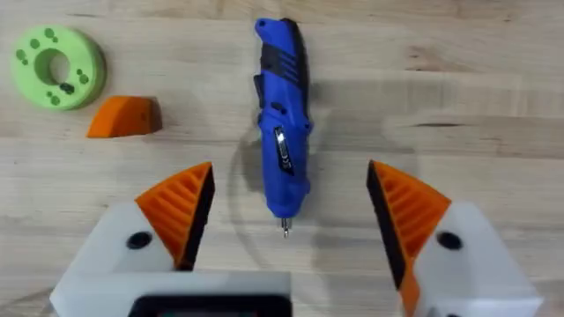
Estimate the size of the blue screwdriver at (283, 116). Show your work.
Physical span ~ 20.0 cm
Opposite edges: (277, 19), (291, 218)
Span in pixels = sqrt((291 - 277)**2 + (218 - 19)**2) = 199 px
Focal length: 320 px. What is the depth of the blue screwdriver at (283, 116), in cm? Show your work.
Depth = focal length * physical span / span in pixels = 320 * 20.0 / 199 = 32.2 cm
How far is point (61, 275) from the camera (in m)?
0.382
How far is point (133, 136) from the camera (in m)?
0.362
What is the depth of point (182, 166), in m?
0.363
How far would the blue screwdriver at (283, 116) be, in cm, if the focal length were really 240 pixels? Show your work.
Depth = focal length * physical span / span in pixels = 240 * 20.0 / 199 = 24.1 cm
